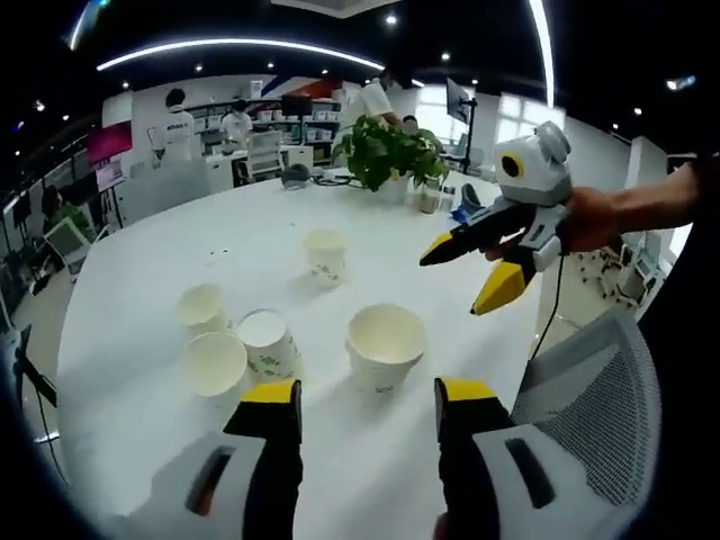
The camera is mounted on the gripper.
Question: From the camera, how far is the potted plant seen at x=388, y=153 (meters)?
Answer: 0.684 meters.

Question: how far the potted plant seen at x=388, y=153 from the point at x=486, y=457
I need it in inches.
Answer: 30.1 inches.

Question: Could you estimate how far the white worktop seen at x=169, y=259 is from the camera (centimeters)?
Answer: 43.6 centimeters.

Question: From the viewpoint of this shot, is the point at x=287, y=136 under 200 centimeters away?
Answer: No.

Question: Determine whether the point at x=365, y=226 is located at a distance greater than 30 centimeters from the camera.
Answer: Yes.

